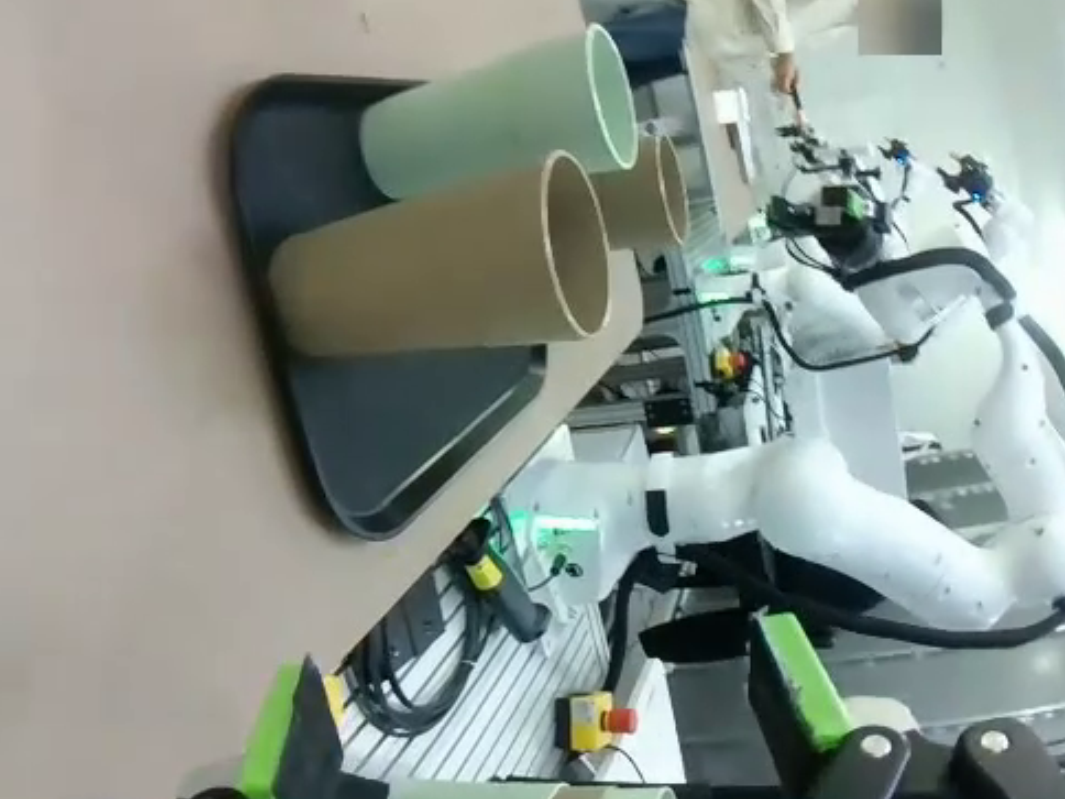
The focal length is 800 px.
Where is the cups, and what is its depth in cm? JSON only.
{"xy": [438, 263], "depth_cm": 33.3}
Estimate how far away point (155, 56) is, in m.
0.32
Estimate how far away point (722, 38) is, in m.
2.34
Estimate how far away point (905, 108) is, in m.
4.59
